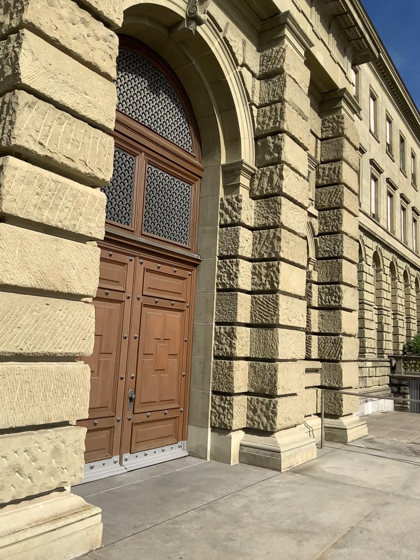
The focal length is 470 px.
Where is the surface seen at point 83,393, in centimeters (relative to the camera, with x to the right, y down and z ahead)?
(-105, 100, 388)

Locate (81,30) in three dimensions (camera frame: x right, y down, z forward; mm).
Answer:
(-1114, -2115, 4051)

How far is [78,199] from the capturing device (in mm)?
3900

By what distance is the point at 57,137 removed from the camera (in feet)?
12.2

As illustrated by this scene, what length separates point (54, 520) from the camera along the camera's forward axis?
3512 mm

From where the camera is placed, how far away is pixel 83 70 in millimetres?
4000

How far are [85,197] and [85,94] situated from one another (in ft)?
2.90

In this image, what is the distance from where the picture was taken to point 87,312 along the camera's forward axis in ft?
13.0

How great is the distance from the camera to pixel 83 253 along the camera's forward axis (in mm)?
3949

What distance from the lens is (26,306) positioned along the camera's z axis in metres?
3.50

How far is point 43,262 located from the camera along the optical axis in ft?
11.9

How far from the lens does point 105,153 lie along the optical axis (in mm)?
4066

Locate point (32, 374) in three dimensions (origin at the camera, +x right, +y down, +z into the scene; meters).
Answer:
(-1.33, 0.75, 3.51)

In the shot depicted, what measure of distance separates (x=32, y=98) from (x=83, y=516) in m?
3.27
